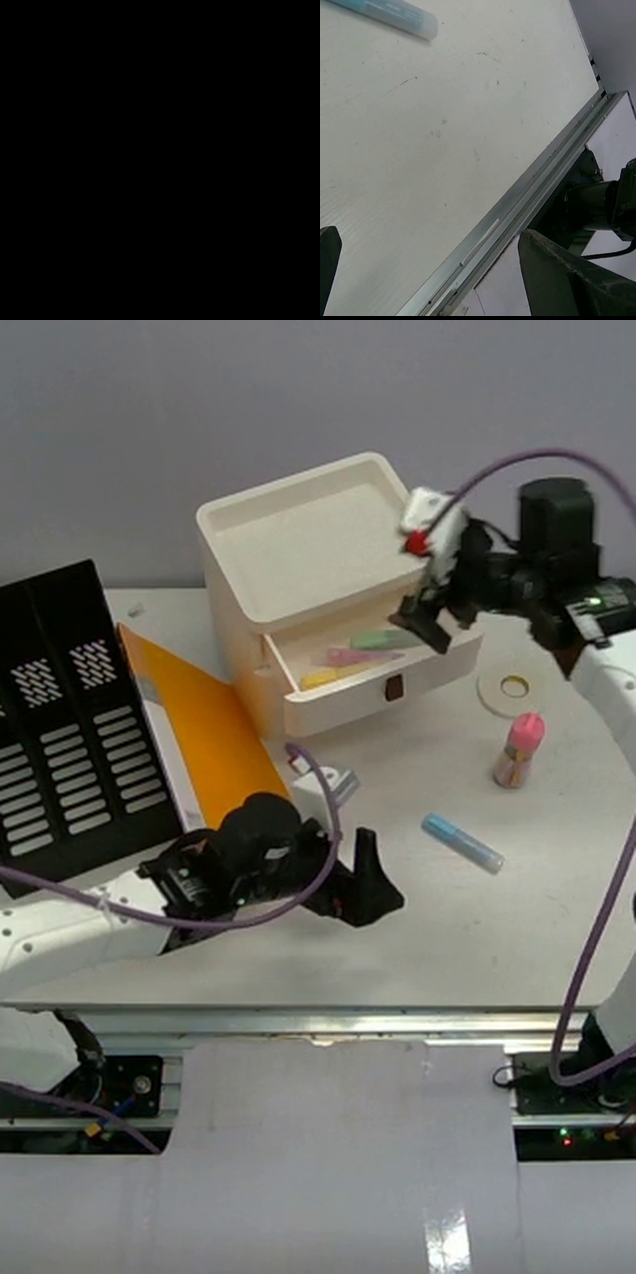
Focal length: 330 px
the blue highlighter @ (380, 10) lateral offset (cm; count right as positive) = -4.6
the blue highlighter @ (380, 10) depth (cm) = 27.2
